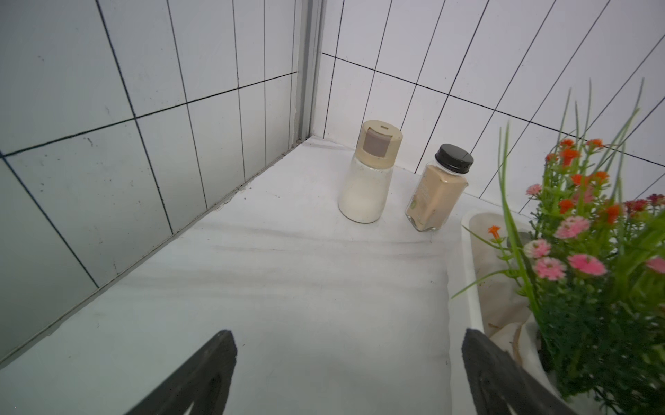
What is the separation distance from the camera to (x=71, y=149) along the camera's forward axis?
17.7 centimetres

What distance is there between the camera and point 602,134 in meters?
0.347

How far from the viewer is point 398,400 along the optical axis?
170 mm

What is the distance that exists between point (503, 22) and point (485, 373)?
420mm

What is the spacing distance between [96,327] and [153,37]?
0.221m

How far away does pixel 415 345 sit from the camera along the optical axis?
0.202 metres

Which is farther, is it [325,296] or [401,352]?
[325,296]

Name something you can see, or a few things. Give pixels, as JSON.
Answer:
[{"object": "flowers", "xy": [593, 251]}]

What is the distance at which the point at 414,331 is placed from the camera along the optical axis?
0.211 m

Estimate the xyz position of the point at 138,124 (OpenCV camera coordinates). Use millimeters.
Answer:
(-188, -72, 214)

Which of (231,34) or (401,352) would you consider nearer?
(401,352)

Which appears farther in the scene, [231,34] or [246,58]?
[246,58]

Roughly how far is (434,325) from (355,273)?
8.7 cm

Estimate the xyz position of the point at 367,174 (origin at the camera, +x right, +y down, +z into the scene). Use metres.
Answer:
(0.028, -0.035, 0.263)

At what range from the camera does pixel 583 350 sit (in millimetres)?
115

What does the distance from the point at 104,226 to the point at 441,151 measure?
0.346 metres

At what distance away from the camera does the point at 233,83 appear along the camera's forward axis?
304 mm

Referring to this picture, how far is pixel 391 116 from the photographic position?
0.435 m
